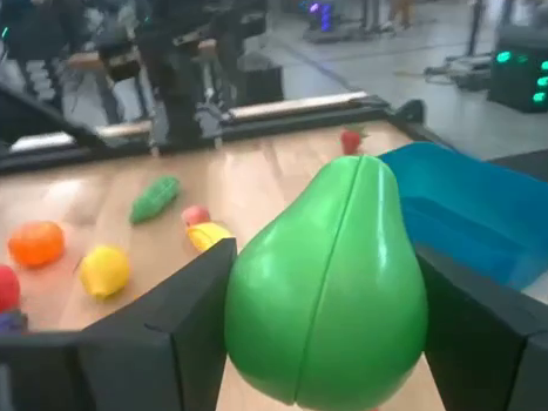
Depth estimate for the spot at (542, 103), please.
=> Approximately 2967 mm.
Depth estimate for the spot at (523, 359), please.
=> Approximately 60 mm.
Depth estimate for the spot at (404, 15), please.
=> Approximately 4376 mm.
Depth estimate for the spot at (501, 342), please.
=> Approximately 65 mm.
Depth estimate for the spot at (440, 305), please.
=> Approximately 84 mm.
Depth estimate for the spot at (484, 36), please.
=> Approximately 3770 mm.
